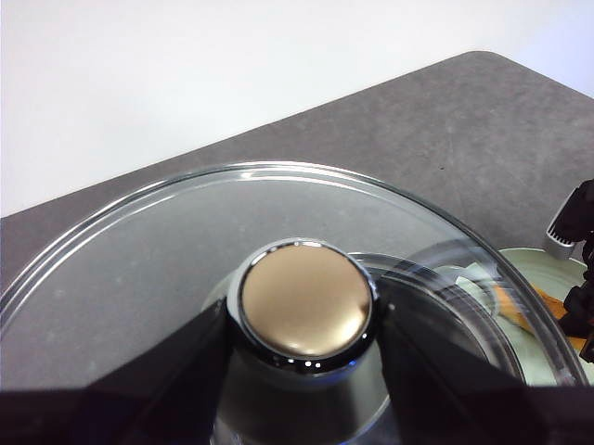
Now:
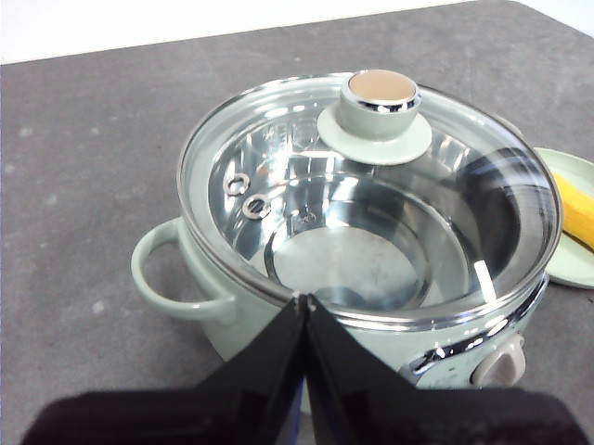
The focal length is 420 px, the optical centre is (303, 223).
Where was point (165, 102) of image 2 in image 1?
[177, 235]
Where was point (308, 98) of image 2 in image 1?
hidden
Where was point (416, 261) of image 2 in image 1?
hidden
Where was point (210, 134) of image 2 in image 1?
hidden
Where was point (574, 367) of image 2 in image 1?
out of view
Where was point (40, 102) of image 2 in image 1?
hidden
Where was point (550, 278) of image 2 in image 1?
hidden
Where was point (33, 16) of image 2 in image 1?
[45, 167]
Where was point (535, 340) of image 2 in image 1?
out of view
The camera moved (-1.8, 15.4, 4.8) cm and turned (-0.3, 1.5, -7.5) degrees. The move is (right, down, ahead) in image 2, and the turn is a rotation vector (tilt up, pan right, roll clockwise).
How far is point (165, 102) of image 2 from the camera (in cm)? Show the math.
In image 1: (177, 235)
Lens distortion: small
With the camera's turn undone = (177, 235) rotated by (0.3, -1.5, 7.5) degrees = (165, 215)
Shift in y = 215 - 102 = 113 px
Pixels from centre = 215 - 223 = -8 px
Depth = (focal length * move down - pixels from centre * move ahead) / shift = (420 * 15.4 - (-8) * 4.8) / 113 = (6468 - (-38.4)) / 113 = 6506.4 / 113 = 57.6 cm
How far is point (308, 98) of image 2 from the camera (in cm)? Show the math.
In image 1: hidden, so can't triangulate
Depth ~ 34.8 cm
